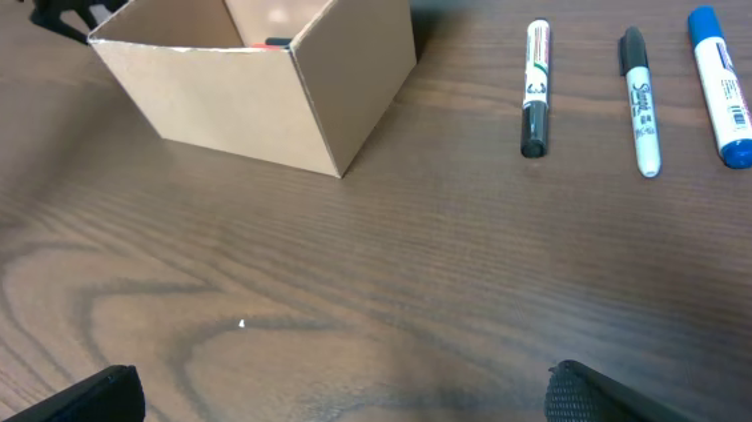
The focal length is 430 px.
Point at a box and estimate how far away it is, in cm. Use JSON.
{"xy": [282, 105], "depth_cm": 26.0}
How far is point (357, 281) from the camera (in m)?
0.25
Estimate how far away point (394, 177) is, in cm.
28.6
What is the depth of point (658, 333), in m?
0.19
